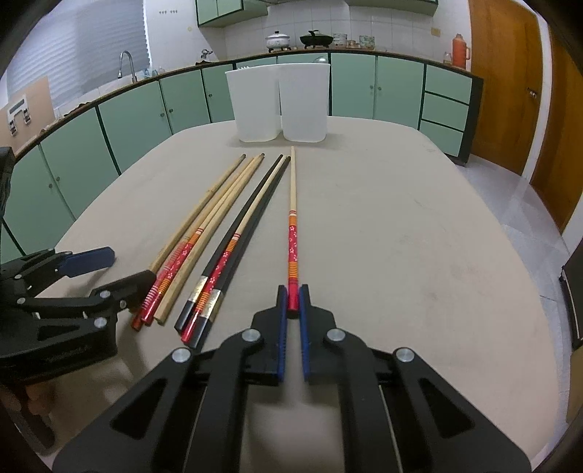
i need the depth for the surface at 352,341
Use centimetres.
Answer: 7.6
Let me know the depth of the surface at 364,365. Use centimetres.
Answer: 6.4
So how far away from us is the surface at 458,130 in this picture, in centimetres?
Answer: 120.2
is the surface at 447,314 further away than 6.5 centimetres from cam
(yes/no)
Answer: Yes.
